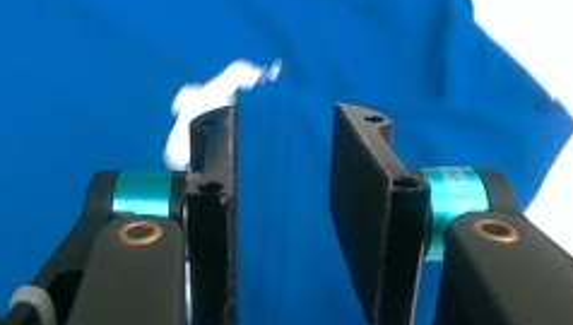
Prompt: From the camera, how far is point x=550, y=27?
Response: Point x=550, y=27 sits about 22.1 centimeters away.

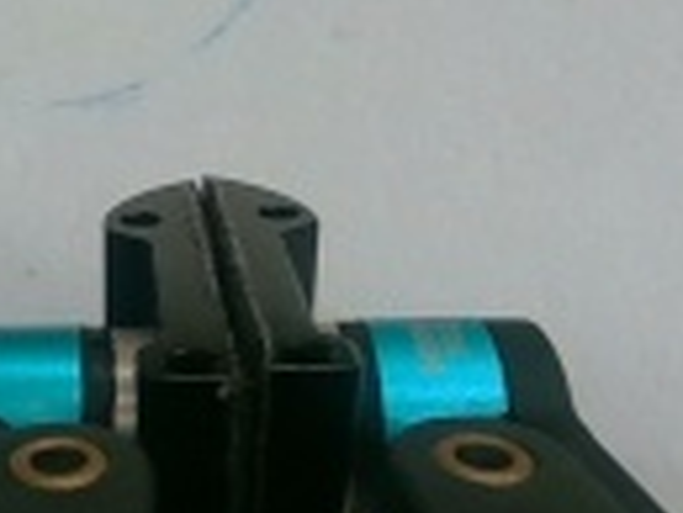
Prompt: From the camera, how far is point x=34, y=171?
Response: Point x=34, y=171 sits about 16.0 centimeters away.

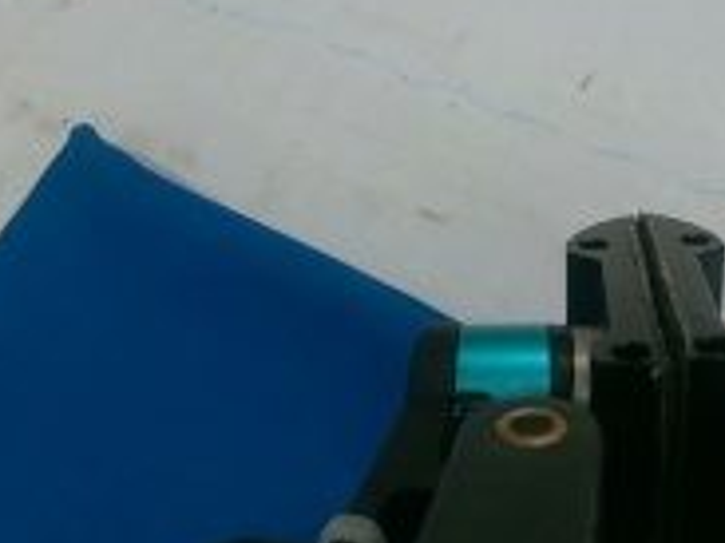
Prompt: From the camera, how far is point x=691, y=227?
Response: Point x=691, y=227 sits about 10.5 centimeters away.

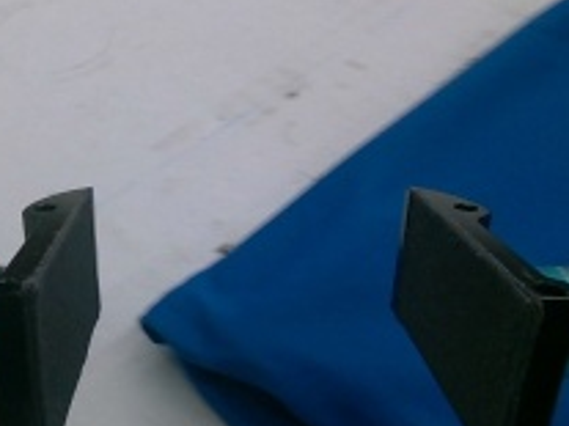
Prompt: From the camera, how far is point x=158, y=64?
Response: Point x=158, y=64 sits about 23.2 centimeters away.

